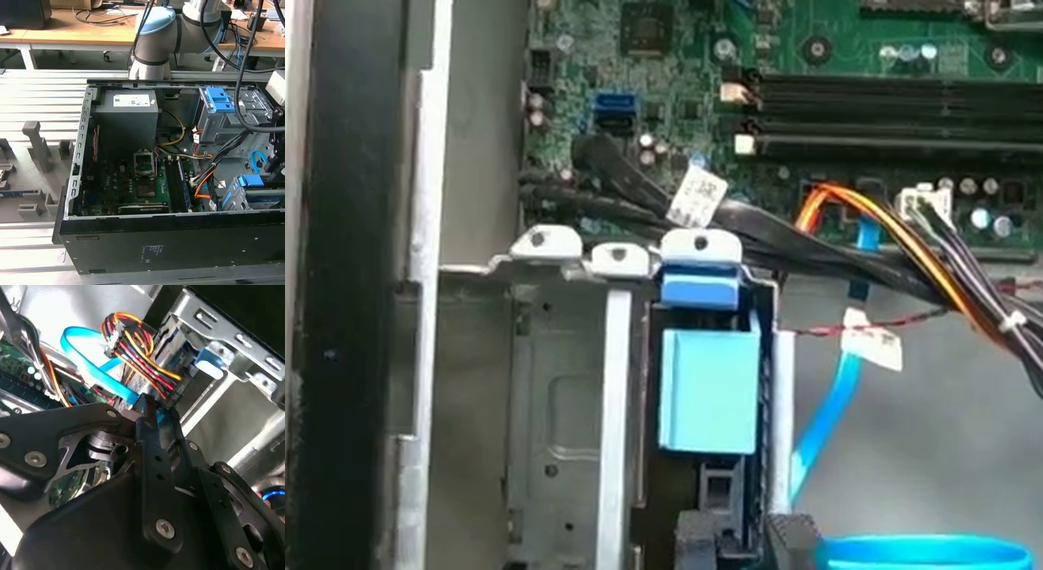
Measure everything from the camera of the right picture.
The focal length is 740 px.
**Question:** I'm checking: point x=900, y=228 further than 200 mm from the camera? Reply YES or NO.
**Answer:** YES.

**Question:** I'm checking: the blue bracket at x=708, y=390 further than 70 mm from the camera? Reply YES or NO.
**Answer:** YES.

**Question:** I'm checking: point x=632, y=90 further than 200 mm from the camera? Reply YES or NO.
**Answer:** YES.

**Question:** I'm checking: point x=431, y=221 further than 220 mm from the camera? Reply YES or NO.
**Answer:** NO.

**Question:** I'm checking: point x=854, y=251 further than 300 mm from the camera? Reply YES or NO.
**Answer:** NO.

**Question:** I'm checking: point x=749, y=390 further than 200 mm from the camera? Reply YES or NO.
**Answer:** NO.

